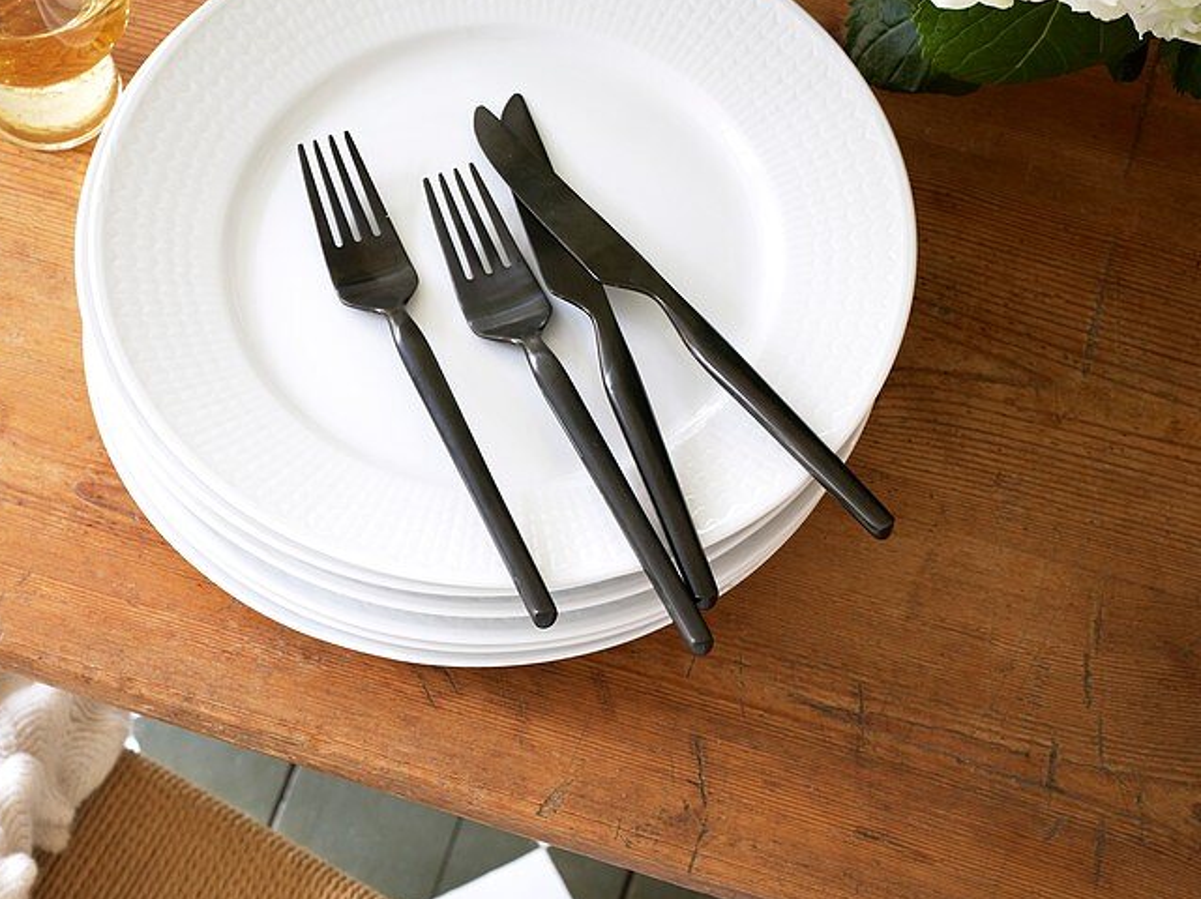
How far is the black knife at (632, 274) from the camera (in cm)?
72.3
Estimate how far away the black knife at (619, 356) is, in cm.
69.5
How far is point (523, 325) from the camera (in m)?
0.730
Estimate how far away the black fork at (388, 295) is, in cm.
74.2
